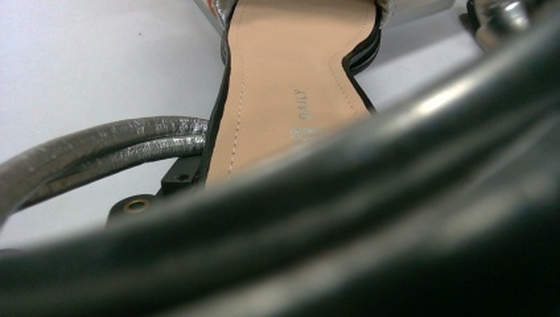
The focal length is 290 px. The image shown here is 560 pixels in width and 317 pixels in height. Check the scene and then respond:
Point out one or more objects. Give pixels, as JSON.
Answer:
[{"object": "tan insole", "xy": [291, 85]}, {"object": "blurred dark cable", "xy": [396, 218]}, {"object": "grey ankle strap", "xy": [99, 149]}]

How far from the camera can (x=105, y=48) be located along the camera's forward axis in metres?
0.212

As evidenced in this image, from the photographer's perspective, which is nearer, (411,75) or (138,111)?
(138,111)

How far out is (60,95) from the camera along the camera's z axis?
18.4 cm

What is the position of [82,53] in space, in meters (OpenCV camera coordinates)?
(-0.145, -0.077, 0.208)

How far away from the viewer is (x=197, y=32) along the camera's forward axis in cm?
23.0

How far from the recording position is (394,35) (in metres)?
0.246

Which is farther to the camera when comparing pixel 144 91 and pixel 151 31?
pixel 151 31

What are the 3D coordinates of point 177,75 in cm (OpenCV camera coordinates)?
(-7.2, -5.8, 20.1)

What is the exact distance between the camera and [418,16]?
0.261 m

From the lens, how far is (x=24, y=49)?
206 mm

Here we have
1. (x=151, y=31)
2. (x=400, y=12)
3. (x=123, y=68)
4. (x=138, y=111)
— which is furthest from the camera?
(x=400, y=12)

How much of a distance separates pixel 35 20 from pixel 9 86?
7.5cm

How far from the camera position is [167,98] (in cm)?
18.9

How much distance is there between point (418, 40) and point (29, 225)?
295mm

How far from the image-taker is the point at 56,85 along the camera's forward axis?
18.9 centimetres

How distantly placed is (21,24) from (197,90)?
15.8 cm

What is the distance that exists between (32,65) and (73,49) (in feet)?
0.091
